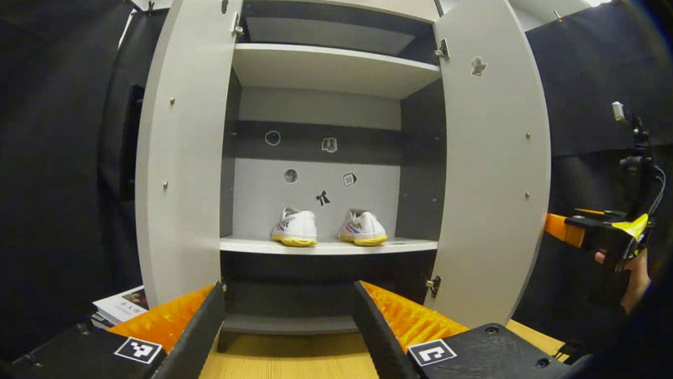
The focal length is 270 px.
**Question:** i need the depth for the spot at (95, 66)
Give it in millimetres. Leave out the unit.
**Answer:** 553

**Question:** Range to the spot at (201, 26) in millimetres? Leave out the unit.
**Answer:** 257

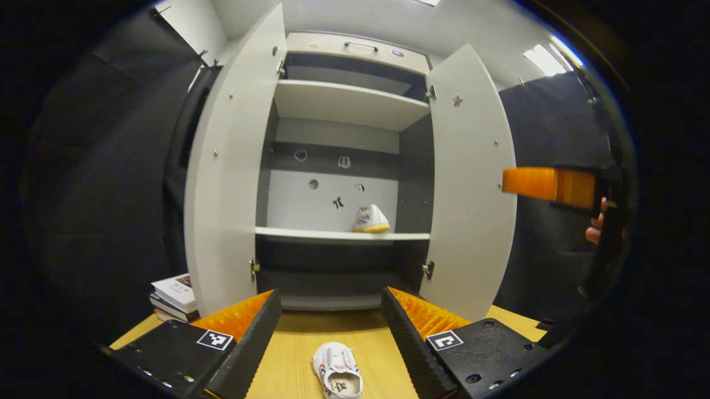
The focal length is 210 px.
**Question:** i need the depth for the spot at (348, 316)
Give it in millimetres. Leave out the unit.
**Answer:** 541

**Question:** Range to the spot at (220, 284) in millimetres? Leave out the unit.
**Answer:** 222

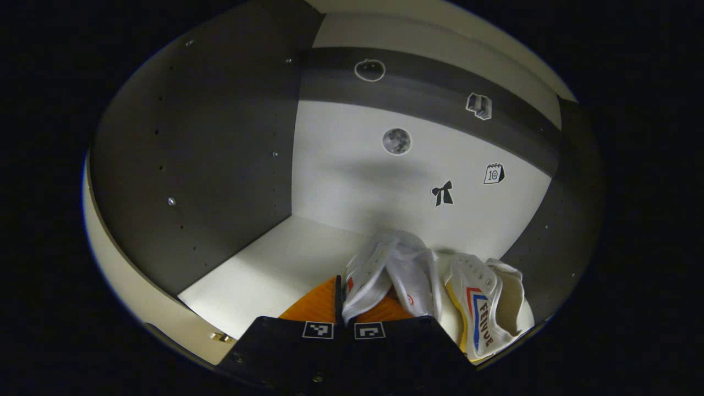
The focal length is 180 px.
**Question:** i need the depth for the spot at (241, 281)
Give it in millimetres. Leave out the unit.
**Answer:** 144

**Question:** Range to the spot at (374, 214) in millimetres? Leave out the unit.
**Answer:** 300

